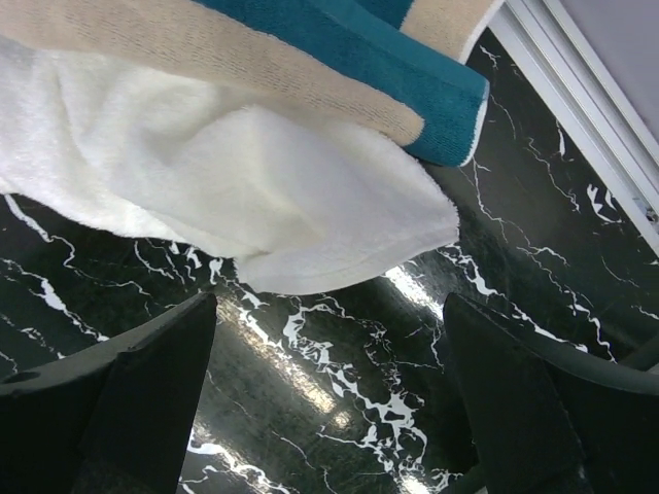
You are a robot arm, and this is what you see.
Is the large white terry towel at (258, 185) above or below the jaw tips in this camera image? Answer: above
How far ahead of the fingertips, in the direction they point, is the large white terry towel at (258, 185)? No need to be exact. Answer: 104mm
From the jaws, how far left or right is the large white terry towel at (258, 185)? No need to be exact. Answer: left: 42mm
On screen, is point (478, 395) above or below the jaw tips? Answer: below
